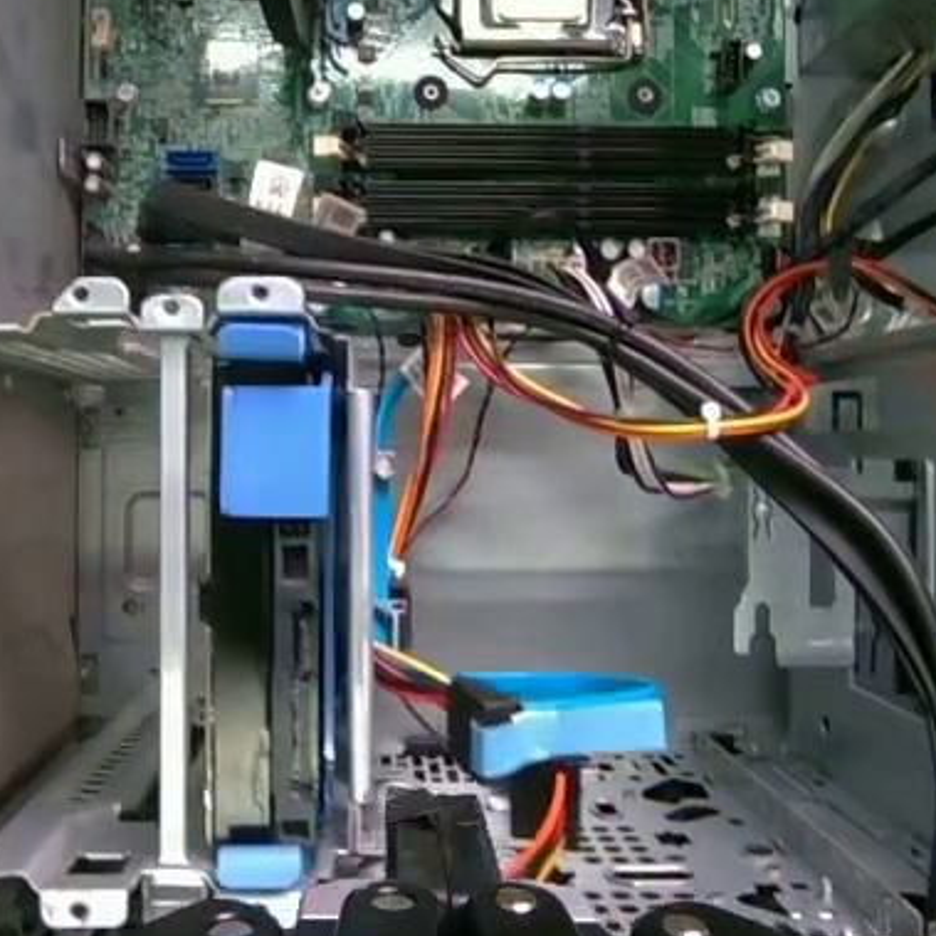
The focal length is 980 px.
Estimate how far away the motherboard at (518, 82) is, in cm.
34.1
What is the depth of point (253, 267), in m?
0.268
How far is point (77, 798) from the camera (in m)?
0.241
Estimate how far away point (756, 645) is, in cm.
29.6
